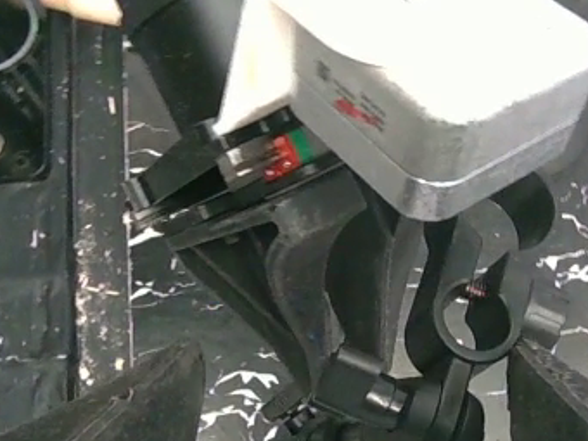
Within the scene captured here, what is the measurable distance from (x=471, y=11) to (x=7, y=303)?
383 mm

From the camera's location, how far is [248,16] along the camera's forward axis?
0.416ft

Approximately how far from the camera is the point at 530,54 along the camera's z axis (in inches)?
4.07

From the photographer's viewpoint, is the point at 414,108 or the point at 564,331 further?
the point at 564,331

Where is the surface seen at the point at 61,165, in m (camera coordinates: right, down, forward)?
(-0.146, -0.034, 0.446)

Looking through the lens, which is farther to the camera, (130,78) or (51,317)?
(130,78)

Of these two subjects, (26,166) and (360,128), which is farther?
(26,166)

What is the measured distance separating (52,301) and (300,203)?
12.11 inches

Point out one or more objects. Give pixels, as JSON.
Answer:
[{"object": "clip", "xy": [471, 308]}]

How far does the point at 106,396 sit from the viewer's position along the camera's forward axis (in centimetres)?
10.8

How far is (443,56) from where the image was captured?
10.5 centimetres

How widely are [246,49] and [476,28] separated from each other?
4.7 cm

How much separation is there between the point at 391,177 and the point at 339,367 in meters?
0.102

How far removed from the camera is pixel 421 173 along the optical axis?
113 mm

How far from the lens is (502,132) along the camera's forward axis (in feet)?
0.356

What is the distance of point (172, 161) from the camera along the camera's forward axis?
18.6cm

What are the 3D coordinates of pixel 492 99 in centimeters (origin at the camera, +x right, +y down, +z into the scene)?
(3.0, -1.8, 10.2)

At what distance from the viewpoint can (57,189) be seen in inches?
17.41
